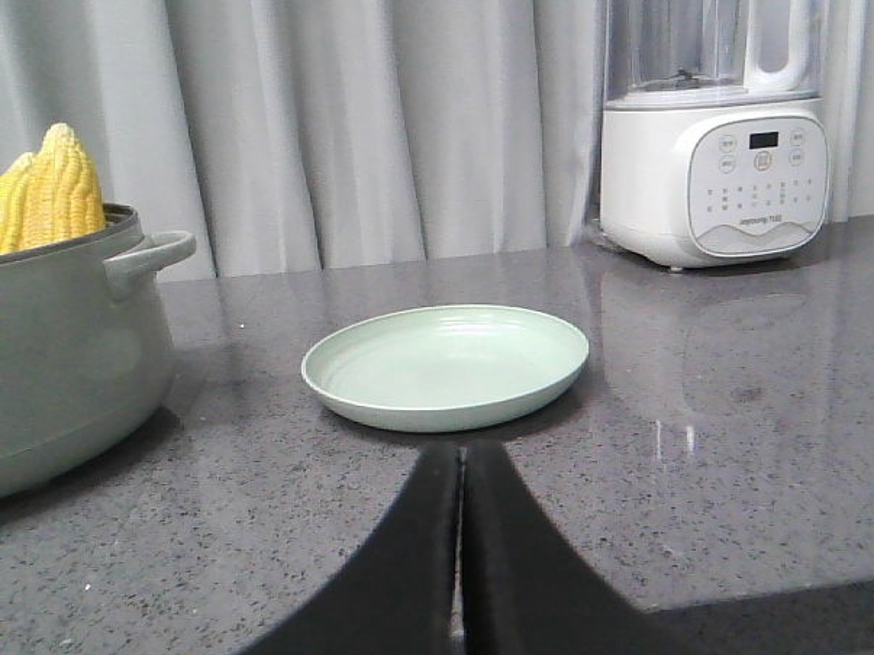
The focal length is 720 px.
1. In terms of horizontal position, is the corn near (63,207) to the right of the gripper? Yes or no?
No
2. Judging by the picture, is the electric pot near (84,336) right of the gripper or left of it?
Left
3. in the photo, does the electric pot near (84,336) have to go down or up to get to the corn near (63,207)?
Up
4. Which side of the image would the corn near (63,207) move toward on its way to the green plate near (471,365), the left or the right?
Right
5. in the picture, is the corn near (63,207) down or up relative to the green plate near (471,365)?
Up
